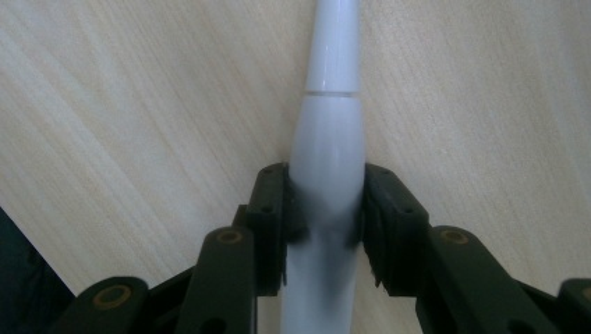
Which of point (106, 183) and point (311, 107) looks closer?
point (311, 107)

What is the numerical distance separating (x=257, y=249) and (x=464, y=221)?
0.093 metres

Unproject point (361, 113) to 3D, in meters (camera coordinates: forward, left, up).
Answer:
(0.084, -0.018, 0.015)

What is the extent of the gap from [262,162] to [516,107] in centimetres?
9.4

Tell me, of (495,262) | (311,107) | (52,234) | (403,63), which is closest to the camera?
(495,262)

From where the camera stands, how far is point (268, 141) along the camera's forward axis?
0.115 meters

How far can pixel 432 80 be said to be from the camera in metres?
0.106

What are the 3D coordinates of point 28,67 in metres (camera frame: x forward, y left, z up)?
(0.107, 0.095, 0.035)

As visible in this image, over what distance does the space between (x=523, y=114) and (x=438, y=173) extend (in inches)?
1.39

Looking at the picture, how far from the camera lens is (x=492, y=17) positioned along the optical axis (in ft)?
0.327

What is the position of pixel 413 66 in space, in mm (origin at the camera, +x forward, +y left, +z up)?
(105, -41, 35)

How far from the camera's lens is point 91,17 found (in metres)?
0.103

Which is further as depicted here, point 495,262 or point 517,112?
point 517,112

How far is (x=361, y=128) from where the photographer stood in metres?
0.084

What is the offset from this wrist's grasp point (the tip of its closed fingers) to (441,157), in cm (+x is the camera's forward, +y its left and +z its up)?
(0.2, -4.6, 1.0)

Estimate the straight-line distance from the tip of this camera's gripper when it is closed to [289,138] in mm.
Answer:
21

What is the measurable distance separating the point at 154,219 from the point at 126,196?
0.014m

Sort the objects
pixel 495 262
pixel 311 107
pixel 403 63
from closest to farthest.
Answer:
pixel 495 262 → pixel 311 107 → pixel 403 63

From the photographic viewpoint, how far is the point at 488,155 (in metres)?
0.113

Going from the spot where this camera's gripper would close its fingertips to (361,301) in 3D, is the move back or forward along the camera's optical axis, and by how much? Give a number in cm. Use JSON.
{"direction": "forward", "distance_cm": 2.3}

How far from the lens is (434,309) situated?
0.067 metres

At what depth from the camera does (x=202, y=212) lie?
0.123 metres

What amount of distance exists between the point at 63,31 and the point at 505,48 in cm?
15.1

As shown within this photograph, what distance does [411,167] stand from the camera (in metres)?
0.117

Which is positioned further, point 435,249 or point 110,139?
point 110,139

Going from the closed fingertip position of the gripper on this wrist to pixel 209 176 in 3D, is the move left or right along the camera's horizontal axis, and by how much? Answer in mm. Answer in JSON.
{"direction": "left", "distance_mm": 42}
